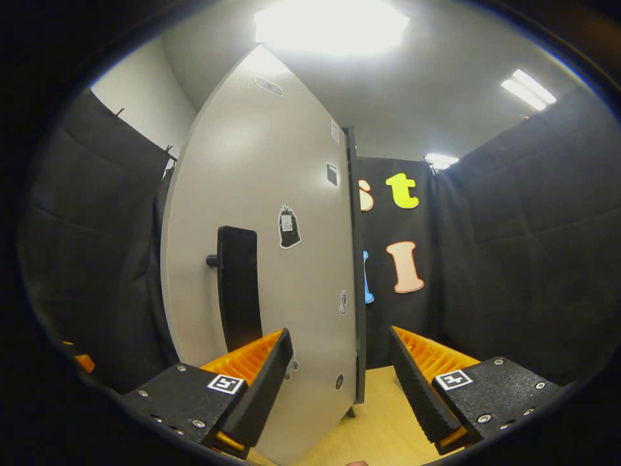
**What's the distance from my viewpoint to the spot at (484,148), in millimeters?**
731 mm.

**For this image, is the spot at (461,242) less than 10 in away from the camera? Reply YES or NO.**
NO

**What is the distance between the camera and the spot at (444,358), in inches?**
It's 3.0 in away.

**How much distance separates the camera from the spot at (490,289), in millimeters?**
Maybe 625 mm.

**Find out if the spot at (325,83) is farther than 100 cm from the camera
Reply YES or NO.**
YES

